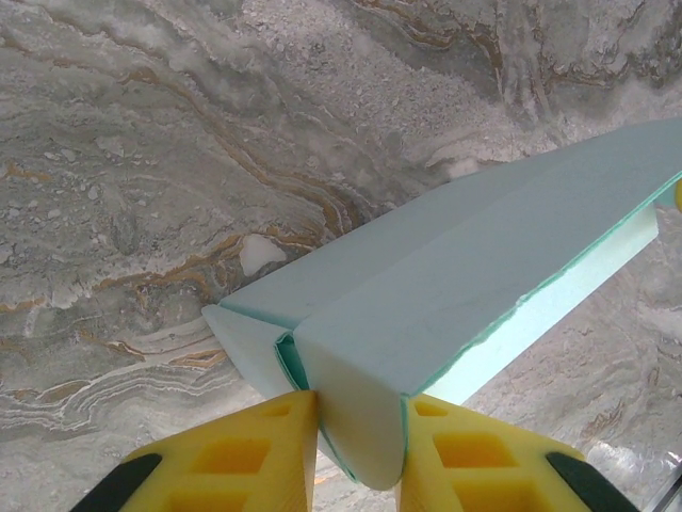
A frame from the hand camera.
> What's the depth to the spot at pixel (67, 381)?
That's 161 millimetres.
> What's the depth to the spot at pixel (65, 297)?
That's 162 millimetres.
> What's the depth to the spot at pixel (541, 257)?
That's 103 millimetres.
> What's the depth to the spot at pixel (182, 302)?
That's 181 millimetres.
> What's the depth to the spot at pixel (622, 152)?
That's 142 millimetres.
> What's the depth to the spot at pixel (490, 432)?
That's 69 millimetres.
